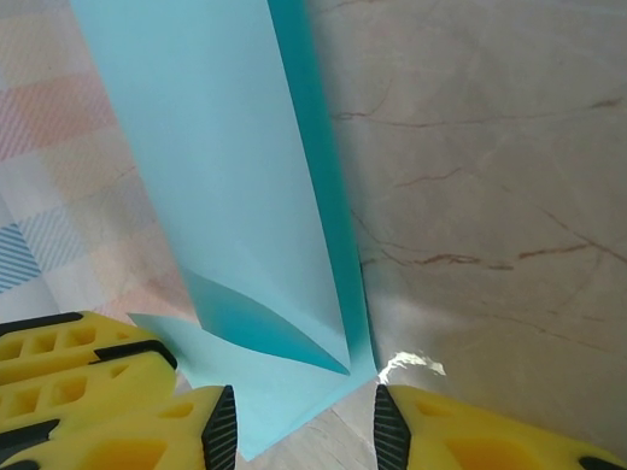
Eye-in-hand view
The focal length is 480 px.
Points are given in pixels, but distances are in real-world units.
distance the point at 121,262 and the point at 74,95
about 9.5cm
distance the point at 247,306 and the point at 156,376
about 4.3cm
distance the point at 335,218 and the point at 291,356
about 5.4cm
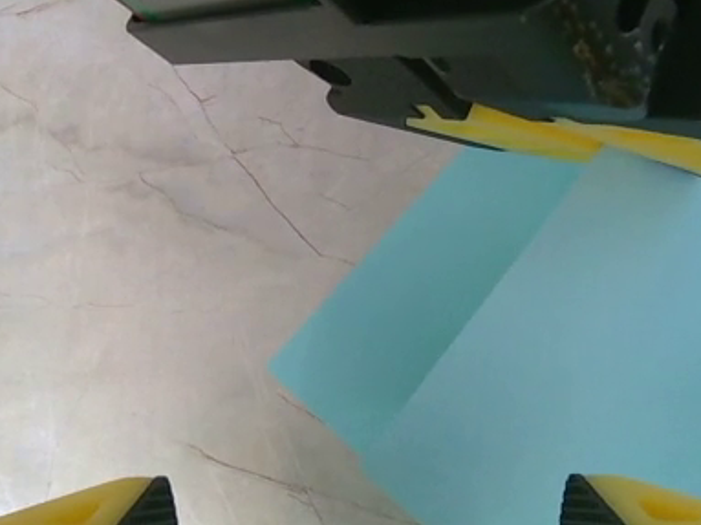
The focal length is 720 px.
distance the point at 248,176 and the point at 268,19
about 8.8cm
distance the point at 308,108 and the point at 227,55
about 7.4cm
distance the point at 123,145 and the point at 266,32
about 9.5cm
